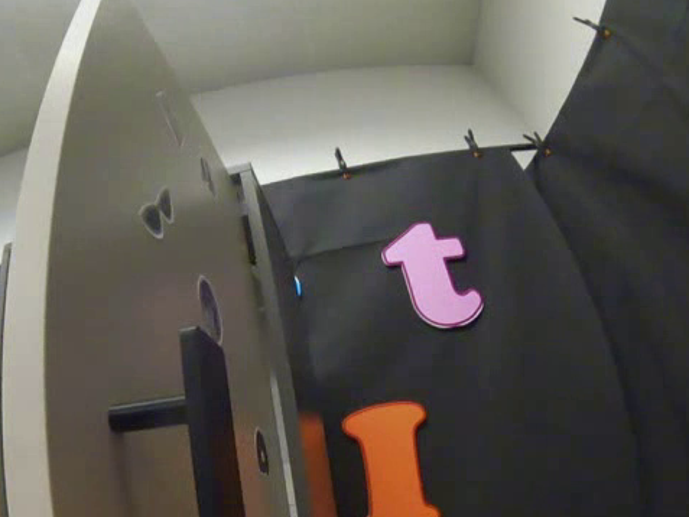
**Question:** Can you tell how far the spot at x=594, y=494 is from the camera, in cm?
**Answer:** Maybe 59 cm.

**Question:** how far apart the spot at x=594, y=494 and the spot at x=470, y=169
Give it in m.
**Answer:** roughly 0.75 m

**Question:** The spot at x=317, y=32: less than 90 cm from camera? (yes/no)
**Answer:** no

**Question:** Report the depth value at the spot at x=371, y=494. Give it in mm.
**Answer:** 631 mm, roughly.

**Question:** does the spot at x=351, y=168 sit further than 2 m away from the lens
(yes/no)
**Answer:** no

